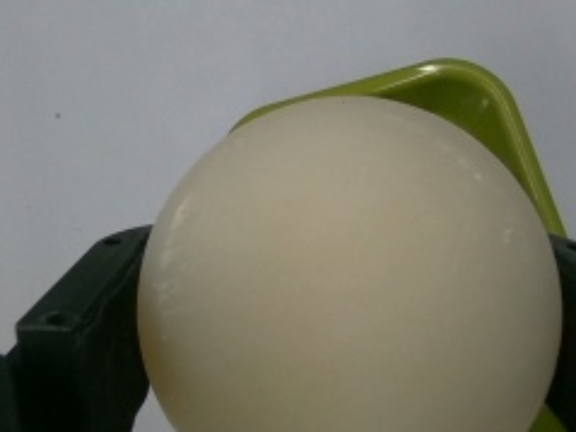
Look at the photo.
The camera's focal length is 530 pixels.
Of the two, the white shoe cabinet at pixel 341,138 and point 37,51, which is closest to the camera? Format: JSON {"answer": null}
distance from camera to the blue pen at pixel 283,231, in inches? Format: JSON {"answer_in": null}
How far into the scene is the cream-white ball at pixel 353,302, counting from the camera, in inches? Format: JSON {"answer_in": 2.8}
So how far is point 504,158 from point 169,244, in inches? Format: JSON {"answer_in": 4.6}
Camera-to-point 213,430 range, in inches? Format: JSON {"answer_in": 3.0}
